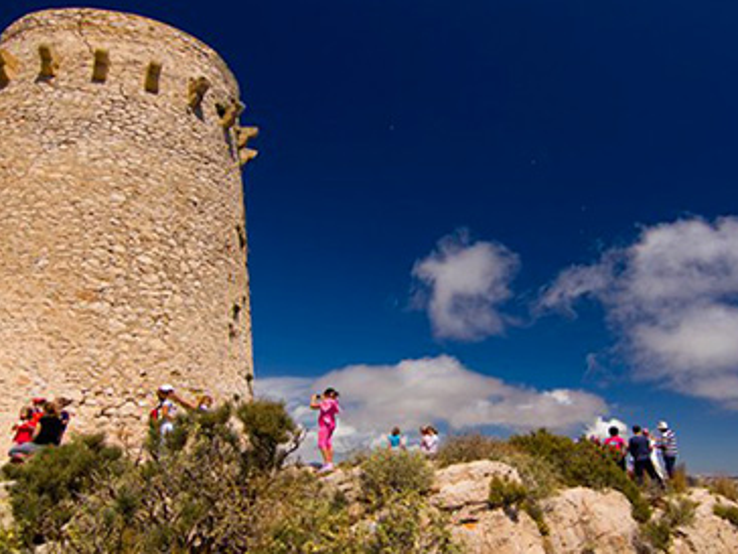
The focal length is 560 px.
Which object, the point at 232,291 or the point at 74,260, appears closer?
the point at 74,260

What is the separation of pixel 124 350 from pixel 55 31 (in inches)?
267

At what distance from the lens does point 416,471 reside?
314 inches

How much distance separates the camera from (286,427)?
20.8ft

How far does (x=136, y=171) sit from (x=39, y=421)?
4.80 metres

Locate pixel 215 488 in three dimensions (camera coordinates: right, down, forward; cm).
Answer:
(-152, 212, 575)

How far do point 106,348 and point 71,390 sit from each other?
80 cm

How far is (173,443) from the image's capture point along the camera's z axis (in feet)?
19.5

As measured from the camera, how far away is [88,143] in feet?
34.9

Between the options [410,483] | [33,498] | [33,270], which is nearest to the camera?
[33,498]

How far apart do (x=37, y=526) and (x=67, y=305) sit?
4954 millimetres

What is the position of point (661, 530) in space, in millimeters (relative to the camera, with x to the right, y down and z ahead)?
(4954, 4284, 9114)

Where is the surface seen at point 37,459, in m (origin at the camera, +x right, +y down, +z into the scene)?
(-3.12, 1.73, 5.56)

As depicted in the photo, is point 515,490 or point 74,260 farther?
point 74,260

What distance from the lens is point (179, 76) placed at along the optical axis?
11999 mm

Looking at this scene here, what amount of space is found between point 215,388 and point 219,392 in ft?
0.45

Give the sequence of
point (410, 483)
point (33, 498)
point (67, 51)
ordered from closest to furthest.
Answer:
point (33, 498) < point (410, 483) < point (67, 51)

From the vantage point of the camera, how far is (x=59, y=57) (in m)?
11.3

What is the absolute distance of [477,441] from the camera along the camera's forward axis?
1091 cm

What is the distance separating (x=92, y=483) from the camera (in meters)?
5.74

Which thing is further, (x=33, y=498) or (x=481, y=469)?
(x=481, y=469)

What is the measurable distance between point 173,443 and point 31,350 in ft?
14.9

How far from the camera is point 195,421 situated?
6129mm
